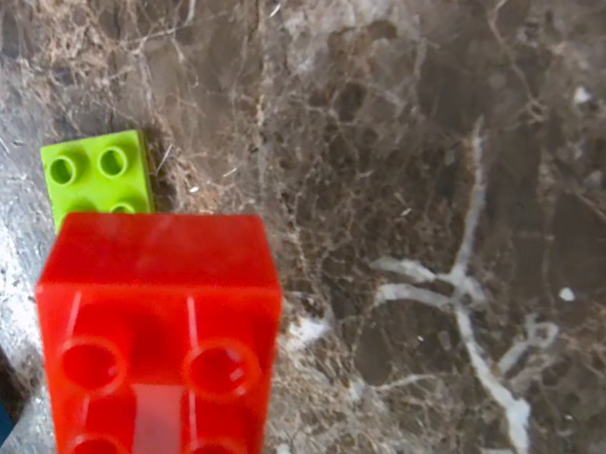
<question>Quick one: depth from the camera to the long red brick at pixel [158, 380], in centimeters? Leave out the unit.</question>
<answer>6.5</answer>
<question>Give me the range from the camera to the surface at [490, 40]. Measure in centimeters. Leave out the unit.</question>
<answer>15.6</answer>
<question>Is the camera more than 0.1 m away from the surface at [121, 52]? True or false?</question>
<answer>true</answer>
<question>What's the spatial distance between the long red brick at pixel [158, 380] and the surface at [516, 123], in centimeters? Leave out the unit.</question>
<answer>13.4</answer>
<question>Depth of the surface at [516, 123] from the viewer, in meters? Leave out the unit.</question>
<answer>0.163</answer>
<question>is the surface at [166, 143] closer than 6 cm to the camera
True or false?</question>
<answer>false</answer>
